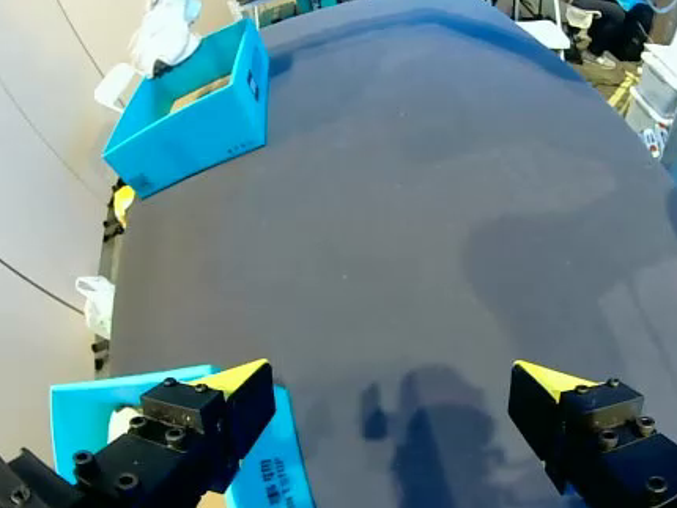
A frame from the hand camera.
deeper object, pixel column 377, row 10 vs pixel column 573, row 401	pixel column 377, row 10
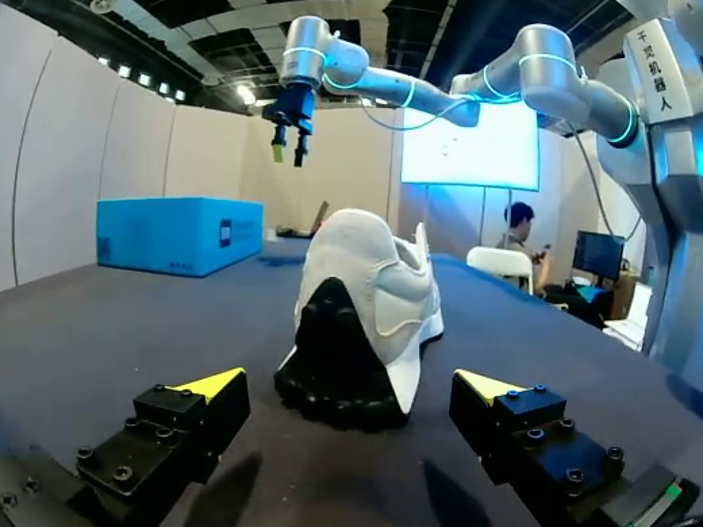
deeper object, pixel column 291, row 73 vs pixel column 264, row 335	pixel column 291, row 73
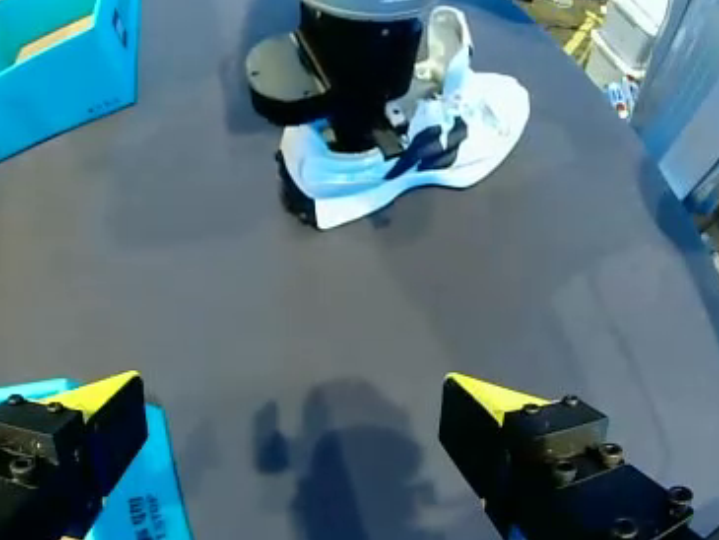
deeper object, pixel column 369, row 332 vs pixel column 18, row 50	pixel column 18, row 50
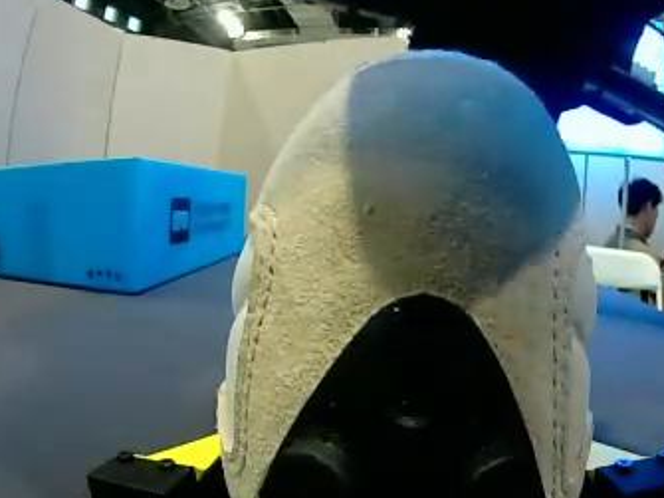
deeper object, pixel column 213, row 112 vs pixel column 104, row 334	pixel column 213, row 112
